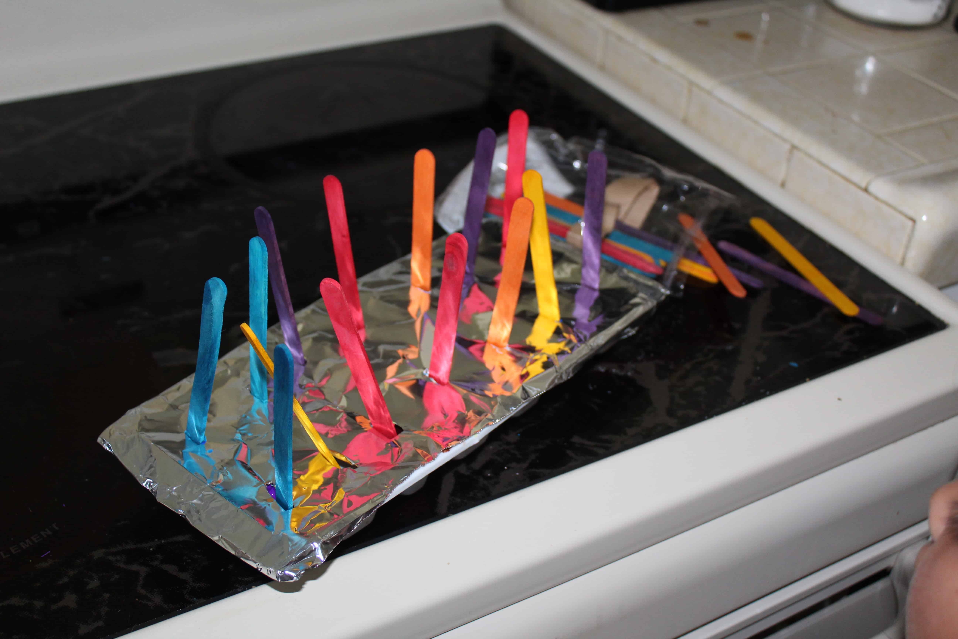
Compare the popsicle stick @ (205, 358) with the purple popsicle stick @ (477, 202): which one is closer to the camera?
Answer:
The popsicle stick
Which of these is closer to the viewer: the blue popsicle stick @ (283, 424) or the red popsicle stick @ (344, 250)?
Answer:
The blue popsicle stick
Compute the depth of the yellow popsicle stick @ (541, 247) in camera coordinates.
Answer:
Around 0.707 metres
whats closer to the camera the point at (335, 116) or the crumpled aluminum foil @ (340, 411)
Answer:
The crumpled aluminum foil @ (340, 411)
Give the depth of the point at (754, 56) relative to the camera.
Answer:
Around 0.965 metres
